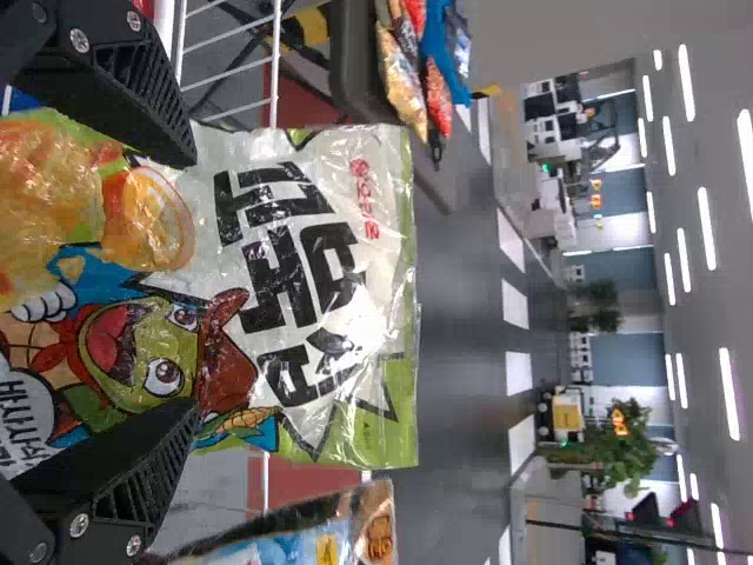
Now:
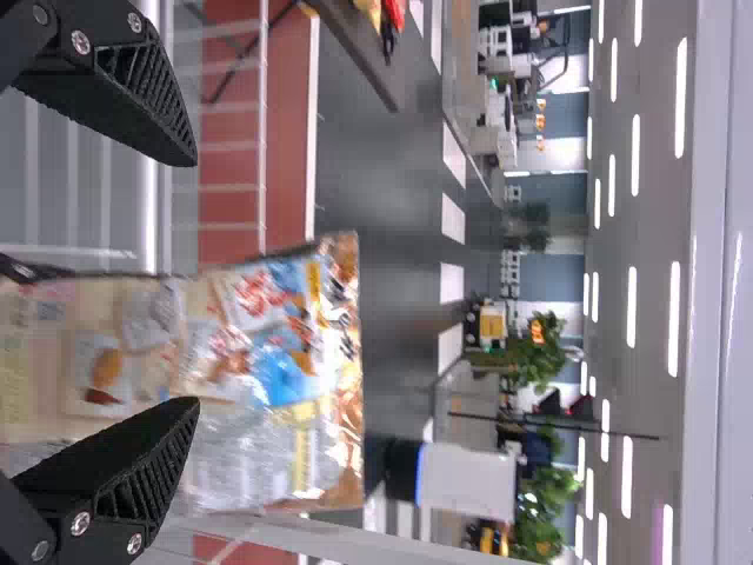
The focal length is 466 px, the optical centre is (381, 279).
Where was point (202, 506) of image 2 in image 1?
out of view
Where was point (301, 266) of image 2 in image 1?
[314, 542]
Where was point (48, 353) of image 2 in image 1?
out of view
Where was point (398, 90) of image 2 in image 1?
[448, 192]
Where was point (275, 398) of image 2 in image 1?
out of view
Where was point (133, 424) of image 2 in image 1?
on the gripper
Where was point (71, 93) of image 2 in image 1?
on the gripper
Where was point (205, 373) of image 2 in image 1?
out of view
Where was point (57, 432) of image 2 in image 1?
out of view
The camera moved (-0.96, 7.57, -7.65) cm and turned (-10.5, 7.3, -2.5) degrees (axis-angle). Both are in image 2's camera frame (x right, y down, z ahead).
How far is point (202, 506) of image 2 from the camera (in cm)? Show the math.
Same point in image 1: out of view, so can't triangulate
Depth: about 23.7 cm
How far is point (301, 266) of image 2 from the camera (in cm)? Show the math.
Same point in image 1: (314, 542)
Lens distortion: small
Without the rotation = (314, 542) rotated by (10.5, -7.3, 2.5) degrees = (251, 440)
Parallax in y = 440 - 266 = 174 px
Pixels from centre = 440 - 279 = 161 px
Depth = (focal length * move down - pixels from centre * move ahead) / parallax = (466 * 7.57 - 161 * (-7.65)) / 174 = (3527.62 - (-1231.65)) / 174 = 4759.27 / 174 = 27.4 cm
